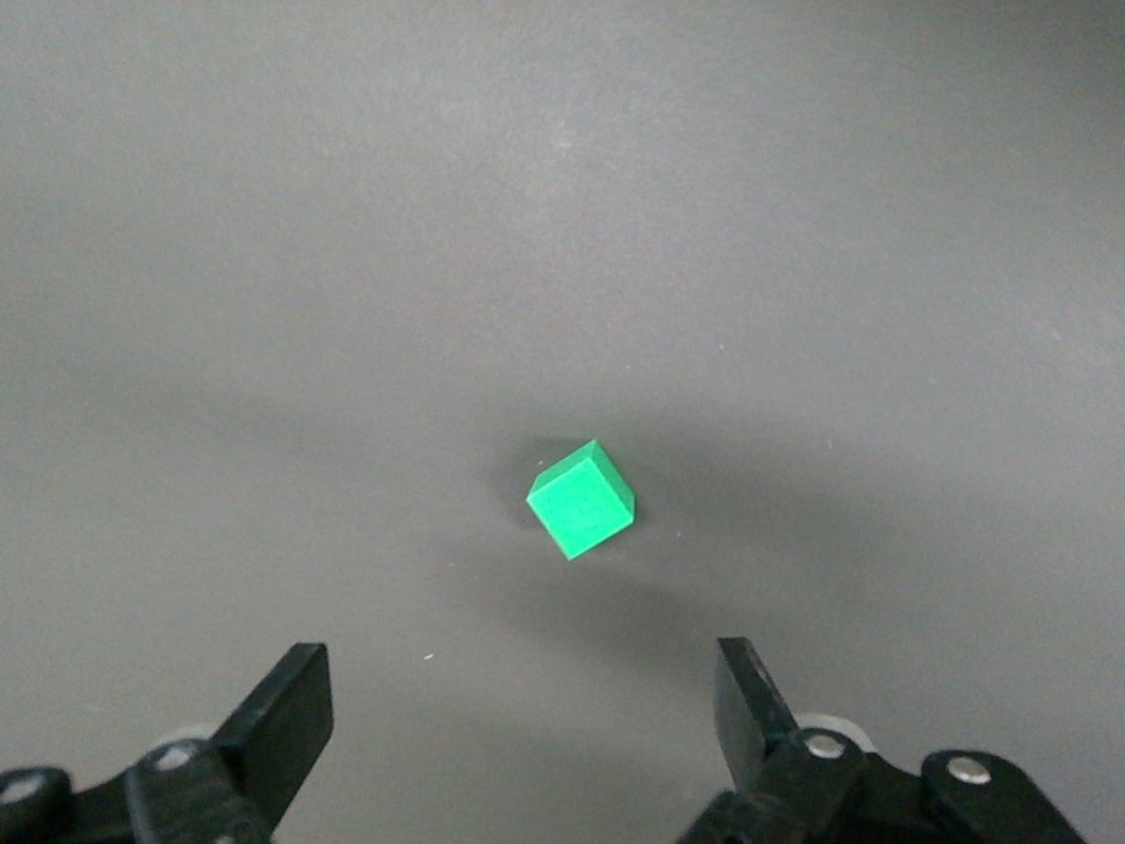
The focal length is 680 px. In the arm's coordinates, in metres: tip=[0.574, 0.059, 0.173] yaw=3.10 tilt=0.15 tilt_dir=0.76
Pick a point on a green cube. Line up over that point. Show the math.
Green cube: at (580, 500)
Where the gripper would land: (577, 507)
Gap right in the picture ≈ 0.002 m
Gap up in the picture ≈ 0.003 m
Picture right, in the arm's axes = (cos(yaw), sin(yaw)) = (cos(3.10), sin(3.10)) = (-0.999, 0.042)
Picture up, in the arm's axes = (-sin(yaw), cos(yaw)) = (-0.042, -0.999)
Move = gap right · picture right + gap up · picture up = 0.002 · (-0.999, 0.042) + 0.003 · (-0.042, -0.999) = (-0.002, -0.003) m
Goal = tip + move = (0.574, 0.059) + (-0.002, -0.003) = (0.572, 0.056) m
Length of the move = √((-0.002)² + (-0.003)²) = 0.004 m
Lined up already (within 0.02 m)? 0.004 < 0.02, so yes
